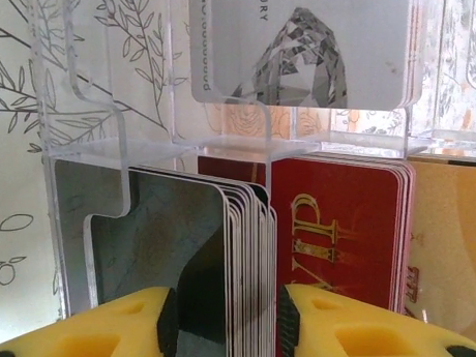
Left of the end effector or right of it, where's the orange-tan card at (474, 254)?
Right
Left of the end effector or right of it, where's the pale grey card at (303, 5)?
Right
What is the forward (approach-axis) distance from the jaw tips to the orange-tan card at (474, 254) in centimeters?
4.0cm
Approach-axis distance from fingertips to the pale grey card at (303, 5), please. In centimeters, please.
1.9cm
what's the in-plane offset to the cards at (246, 243) from the tool tip's line
In centimeters, please.
Right 0.4cm; up 1.7cm
